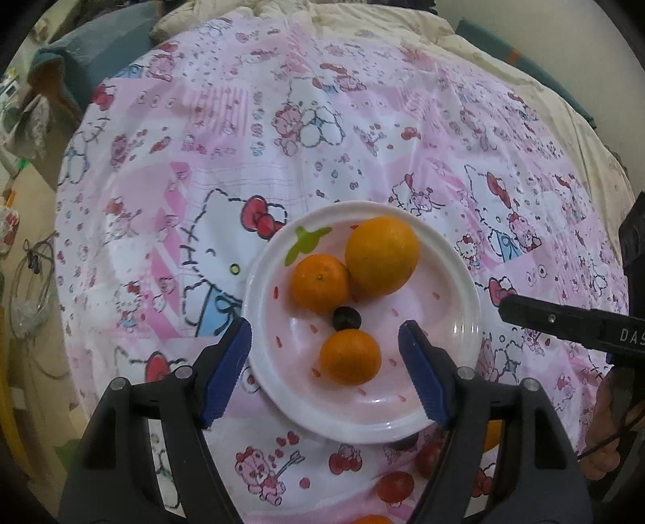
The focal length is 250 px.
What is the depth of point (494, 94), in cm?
46.0
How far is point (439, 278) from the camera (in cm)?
21.7
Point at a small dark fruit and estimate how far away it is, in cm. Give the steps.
Position in the image: (346, 317)
Edges: (332, 318), (361, 318)
Size in pixels = 361 - 332 = 29 px
True size ≈ 2.2 cm
Depth = focal length · true size / size in pixels = 250 · 2.2 / 29 = 19.0 cm
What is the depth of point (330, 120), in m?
0.251
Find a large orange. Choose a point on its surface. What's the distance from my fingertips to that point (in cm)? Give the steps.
Where the fingertips would meet: at (323, 323), depth ≈ 13.1 cm
Large orange: at (321, 279), depth ≈ 17.8 cm
Ahead = object depth - fingertip depth = 17.8 - 13.1 = 4.7 cm
Right of the fingertips ≈ -0.1 cm
Down from the fingertips ≈ -2.0 cm
Total distance = √(ahead² + right² + down²) = √(4.7² + (-0.1)² + (-2.0)²) = 5.1 cm
